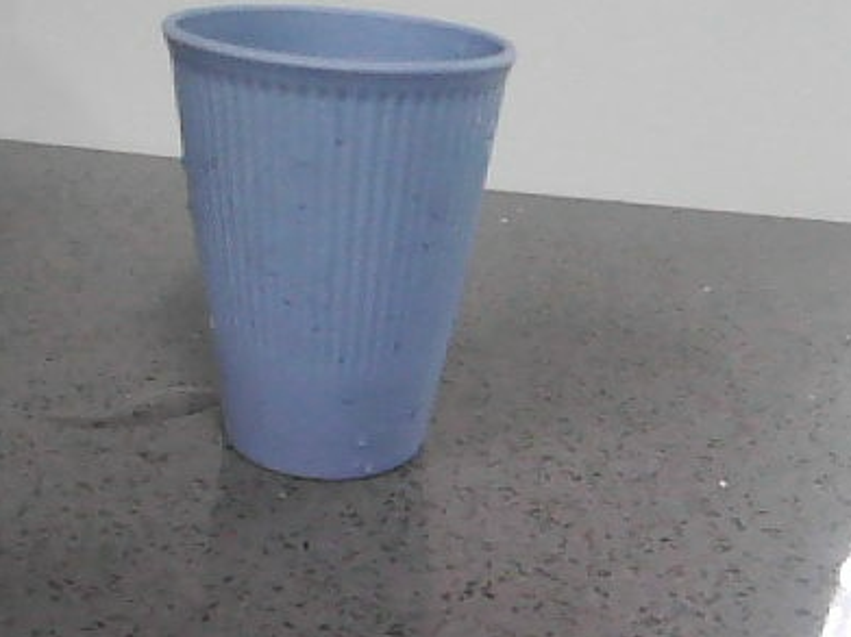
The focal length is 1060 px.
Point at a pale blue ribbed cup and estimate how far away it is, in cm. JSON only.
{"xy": [334, 240], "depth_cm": 23.9}
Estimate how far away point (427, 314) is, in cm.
26.3
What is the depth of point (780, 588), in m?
0.257
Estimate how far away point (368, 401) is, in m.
0.268
